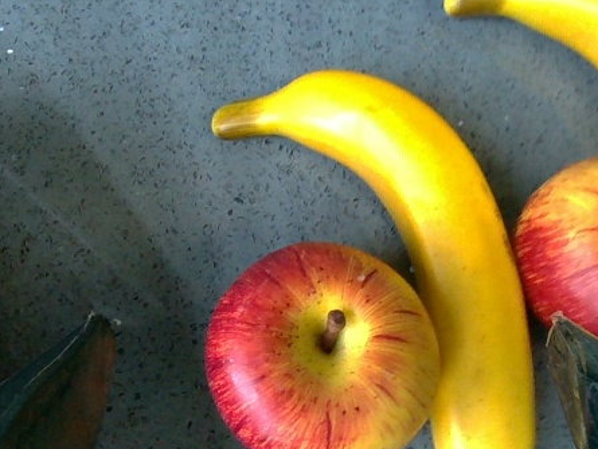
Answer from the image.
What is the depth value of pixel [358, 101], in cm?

21.6 centimeters

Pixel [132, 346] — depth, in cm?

21.4 centimeters

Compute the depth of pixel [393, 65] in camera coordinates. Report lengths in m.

0.266 meters

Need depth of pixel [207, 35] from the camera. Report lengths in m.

0.270 meters

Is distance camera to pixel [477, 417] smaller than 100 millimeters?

No

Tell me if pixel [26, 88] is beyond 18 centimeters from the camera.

Yes

